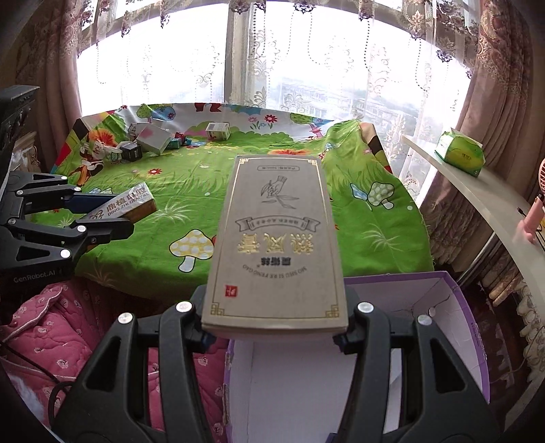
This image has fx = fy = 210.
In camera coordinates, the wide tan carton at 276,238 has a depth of 8.7cm.
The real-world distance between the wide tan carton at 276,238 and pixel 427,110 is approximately 87.3cm.
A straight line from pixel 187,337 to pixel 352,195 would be 35.5cm long.
